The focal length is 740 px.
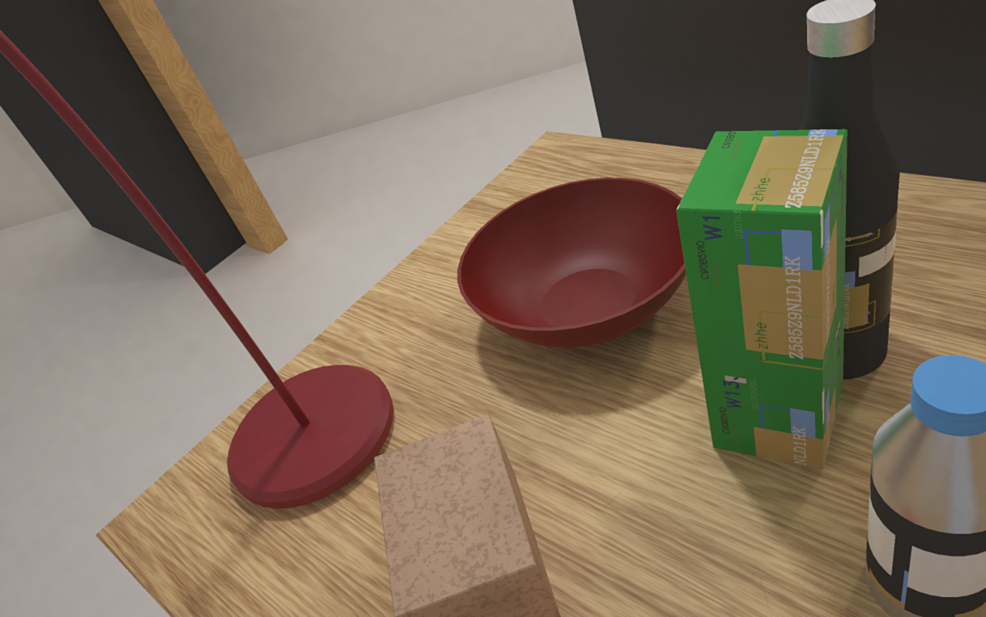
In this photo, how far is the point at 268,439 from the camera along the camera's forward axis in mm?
565

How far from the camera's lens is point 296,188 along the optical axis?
99.39 inches

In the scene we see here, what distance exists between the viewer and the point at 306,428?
56.2cm

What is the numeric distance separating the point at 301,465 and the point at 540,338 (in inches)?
7.69

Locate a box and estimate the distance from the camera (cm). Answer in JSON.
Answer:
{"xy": [769, 288], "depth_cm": 36.1}

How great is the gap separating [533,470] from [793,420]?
16.8cm

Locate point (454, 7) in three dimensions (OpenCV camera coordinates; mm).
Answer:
(-130, -1022, 2508)

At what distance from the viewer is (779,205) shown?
0.333m

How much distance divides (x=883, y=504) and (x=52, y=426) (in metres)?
2.032

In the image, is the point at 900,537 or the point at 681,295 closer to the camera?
the point at 900,537

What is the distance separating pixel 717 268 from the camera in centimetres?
36.7

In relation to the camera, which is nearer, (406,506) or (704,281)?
(704,281)

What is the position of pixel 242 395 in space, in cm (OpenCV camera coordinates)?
(-59.5, 20.6, 175.2)

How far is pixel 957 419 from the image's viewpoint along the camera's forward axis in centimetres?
27.4

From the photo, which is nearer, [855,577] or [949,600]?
[949,600]

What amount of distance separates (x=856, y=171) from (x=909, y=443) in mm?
156

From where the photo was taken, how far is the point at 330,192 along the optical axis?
2430 mm

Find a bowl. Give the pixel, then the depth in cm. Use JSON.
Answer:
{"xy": [576, 261], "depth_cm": 64.1}

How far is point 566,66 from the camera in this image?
2.646 meters
